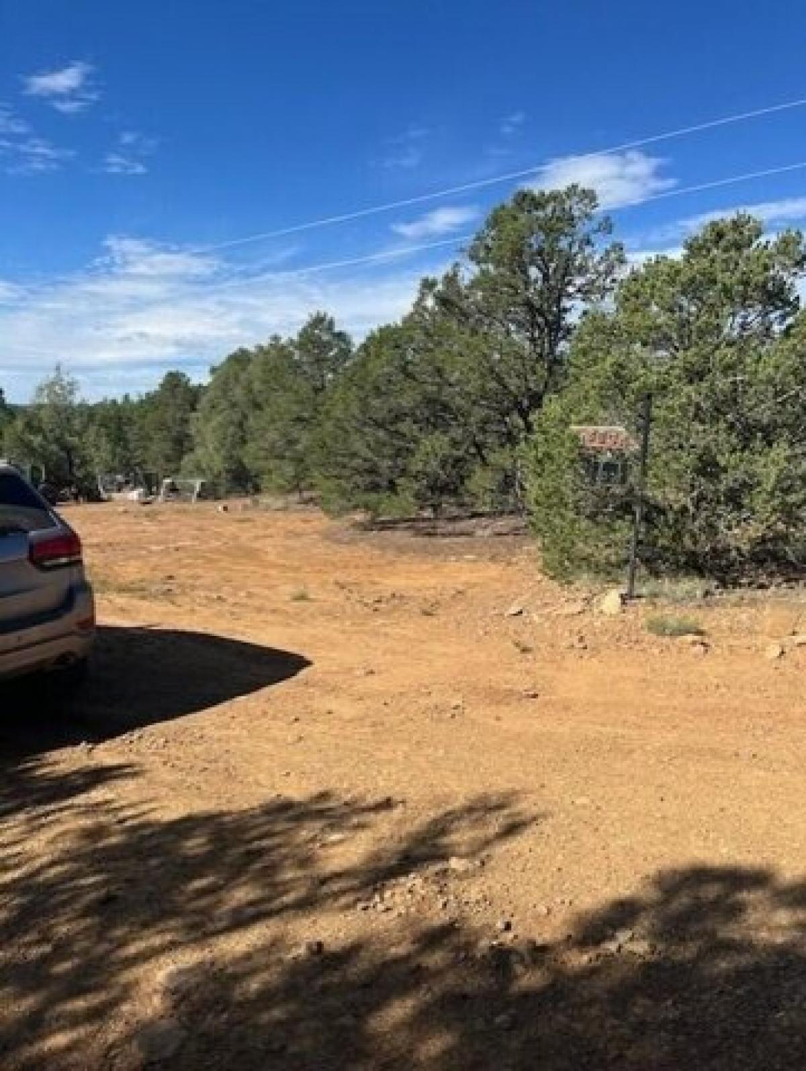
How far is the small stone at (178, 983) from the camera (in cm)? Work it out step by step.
Opposite edges: (160, 980), (200, 980)
Actual size: about 12.8 cm
Size in pixels = 200 - 160 = 40 px
Focal length: about 1090 px
Depth = focal length * actual size / size in pixels = 1090 * 12.8 / 40 = 348.8 cm
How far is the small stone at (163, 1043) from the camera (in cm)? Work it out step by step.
Opposite edges: (135, 1040), (184, 1040)
Actual size: about 14.4 cm
Size in pixels = 184 - 135 = 49 px
Depth = focal length * actual size / size in pixels = 1090 * 14.4 / 49 = 320.3 cm
